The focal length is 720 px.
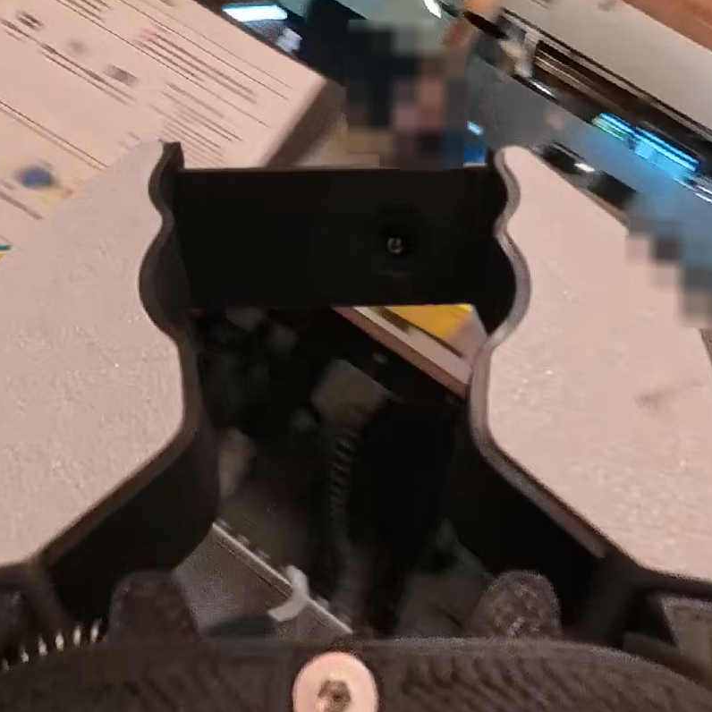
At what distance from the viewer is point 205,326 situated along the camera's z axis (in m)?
2.13

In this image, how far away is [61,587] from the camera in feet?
0.23

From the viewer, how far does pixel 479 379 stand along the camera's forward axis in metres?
0.08

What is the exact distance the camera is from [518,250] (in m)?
0.10

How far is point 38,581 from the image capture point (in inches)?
2.63

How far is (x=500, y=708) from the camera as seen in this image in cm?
5.7

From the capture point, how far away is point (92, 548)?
0.07 meters
